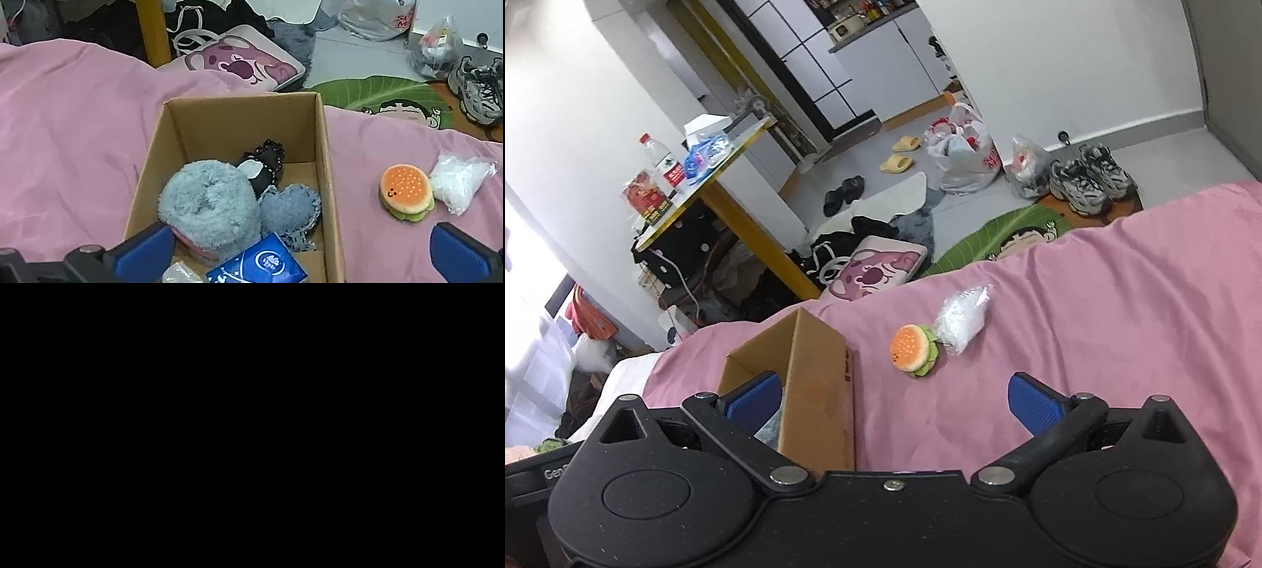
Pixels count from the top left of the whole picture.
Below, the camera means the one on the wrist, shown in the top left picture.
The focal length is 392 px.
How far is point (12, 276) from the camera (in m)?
0.072
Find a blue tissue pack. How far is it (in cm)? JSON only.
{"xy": [257, 266], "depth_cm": 29.9}
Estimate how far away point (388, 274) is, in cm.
33.3
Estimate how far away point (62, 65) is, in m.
0.503
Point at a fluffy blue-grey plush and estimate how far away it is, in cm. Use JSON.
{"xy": [210, 208], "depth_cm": 31.3}
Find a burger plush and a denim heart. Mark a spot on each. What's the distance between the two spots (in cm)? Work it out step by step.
Burger plush: pixel (405, 192), depth ≈ 36.5 cm
Denim heart: pixel (292, 213), depth ≈ 33.5 cm
Gap in the image plane ≈ 10.9 cm
Depth gap = 36.5 - 33.5 = 3.0 cm
Total distance = sqrt(gap in the image plane^2 + depth gap^2) = sqrt(10.9^2 + 3.0^2) = 11.3 cm
